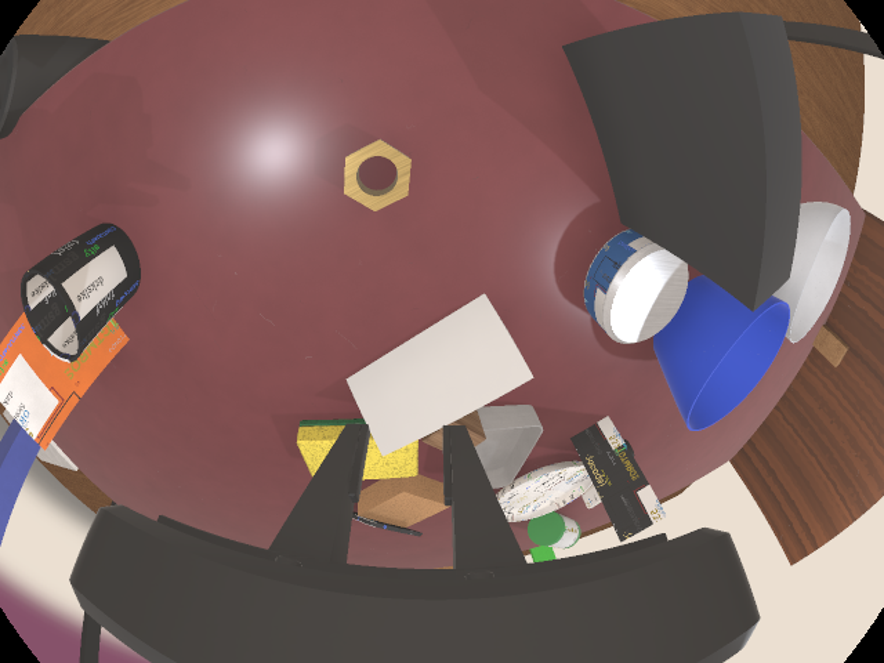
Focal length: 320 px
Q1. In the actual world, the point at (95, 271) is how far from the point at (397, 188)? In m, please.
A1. 0.185 m.

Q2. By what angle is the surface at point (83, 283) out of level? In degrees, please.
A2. 90°.

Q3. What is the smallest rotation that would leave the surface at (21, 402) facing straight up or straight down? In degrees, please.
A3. 47°.

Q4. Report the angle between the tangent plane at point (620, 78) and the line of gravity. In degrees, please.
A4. 0°.

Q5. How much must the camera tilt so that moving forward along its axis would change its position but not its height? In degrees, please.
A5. 53°.

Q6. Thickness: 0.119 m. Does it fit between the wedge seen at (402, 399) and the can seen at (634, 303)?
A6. No.

